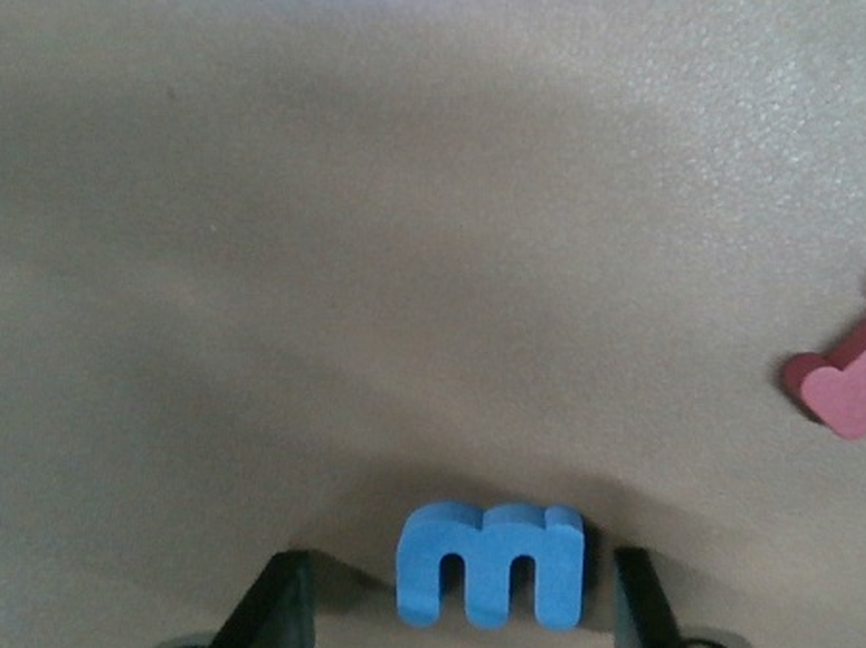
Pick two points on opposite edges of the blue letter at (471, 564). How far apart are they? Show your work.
Real span ~ 3.6 cm
Endpoints: (395, 562), (583, 569)
Apparent span = sqrt((583 - 395)**2 + (569 - 562)**2) = 188 px
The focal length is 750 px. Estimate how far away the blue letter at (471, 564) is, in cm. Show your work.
Depth = focal length * real span / apparent span = 750 * 3.6 / 188 = 14.4 cm
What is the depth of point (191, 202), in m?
0.133
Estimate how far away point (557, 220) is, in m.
0.133
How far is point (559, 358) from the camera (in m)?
0.139
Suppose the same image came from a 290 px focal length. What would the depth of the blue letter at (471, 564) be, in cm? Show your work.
Depth = focal length * real span / apparent span = 290 * 3.6 / 188 = 5.6 cm
